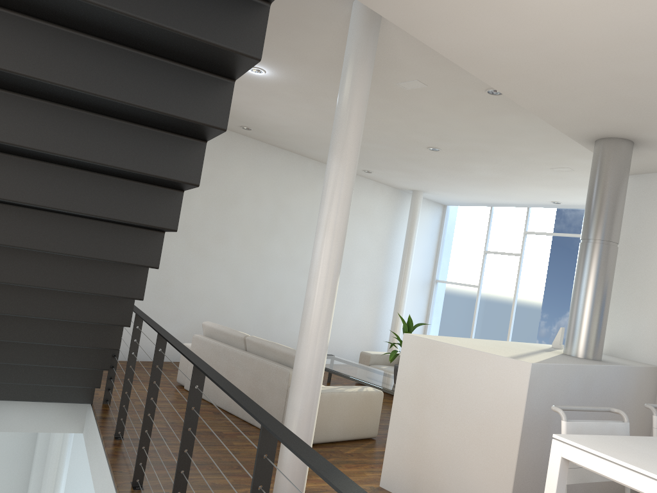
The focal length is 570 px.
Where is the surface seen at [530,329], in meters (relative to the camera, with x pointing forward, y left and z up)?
(7.27, -2.58, -0.87)

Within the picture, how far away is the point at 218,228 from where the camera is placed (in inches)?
231

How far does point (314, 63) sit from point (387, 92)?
597 mm

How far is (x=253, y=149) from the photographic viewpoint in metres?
6.07

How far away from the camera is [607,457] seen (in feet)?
4.99

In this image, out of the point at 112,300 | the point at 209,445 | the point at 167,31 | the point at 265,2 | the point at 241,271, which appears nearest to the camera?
the point at 167,31

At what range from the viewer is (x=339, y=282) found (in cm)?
712

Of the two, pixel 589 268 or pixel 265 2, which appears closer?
pixel 265 2

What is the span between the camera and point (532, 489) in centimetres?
270

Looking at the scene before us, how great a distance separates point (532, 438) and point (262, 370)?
1.86 meters

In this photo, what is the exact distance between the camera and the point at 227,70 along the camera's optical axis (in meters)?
1.76

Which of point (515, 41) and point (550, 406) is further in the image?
point (550, 406)

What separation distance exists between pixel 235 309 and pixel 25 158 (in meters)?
4.18

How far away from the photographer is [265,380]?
3.83m

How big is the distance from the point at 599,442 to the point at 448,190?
5.78 metres

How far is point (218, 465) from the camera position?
301 centimetres

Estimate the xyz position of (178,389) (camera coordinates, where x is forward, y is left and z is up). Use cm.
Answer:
(455, 120, -102)

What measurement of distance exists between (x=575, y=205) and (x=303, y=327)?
17.2 feet

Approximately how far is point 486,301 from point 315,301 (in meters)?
5.60

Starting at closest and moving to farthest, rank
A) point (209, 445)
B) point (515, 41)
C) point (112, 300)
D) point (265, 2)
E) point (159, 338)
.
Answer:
point (265, 2) < point (515, 41) < point (159, 338) < point (112, 300) < point (209, 445)

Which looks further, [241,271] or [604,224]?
[241,271]

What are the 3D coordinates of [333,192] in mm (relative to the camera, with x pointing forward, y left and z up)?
(2650, -22, 322)

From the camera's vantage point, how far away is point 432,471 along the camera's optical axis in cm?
287
